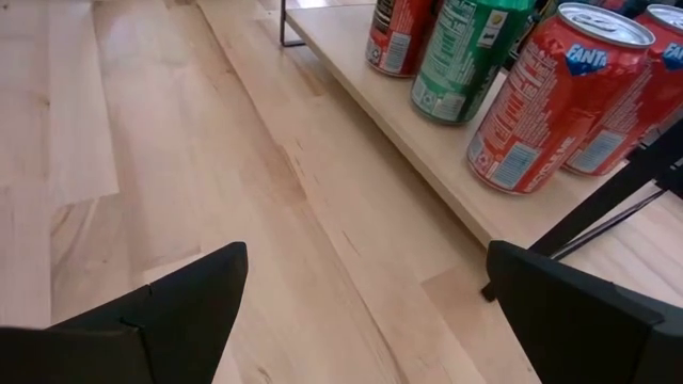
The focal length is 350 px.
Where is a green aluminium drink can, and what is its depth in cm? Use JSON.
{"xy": [480, 26], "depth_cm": 24.7}
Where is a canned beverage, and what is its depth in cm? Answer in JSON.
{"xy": [580, 65], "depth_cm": 19.1}
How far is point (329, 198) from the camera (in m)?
0.302
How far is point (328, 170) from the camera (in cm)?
32.4
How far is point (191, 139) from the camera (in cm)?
32.5
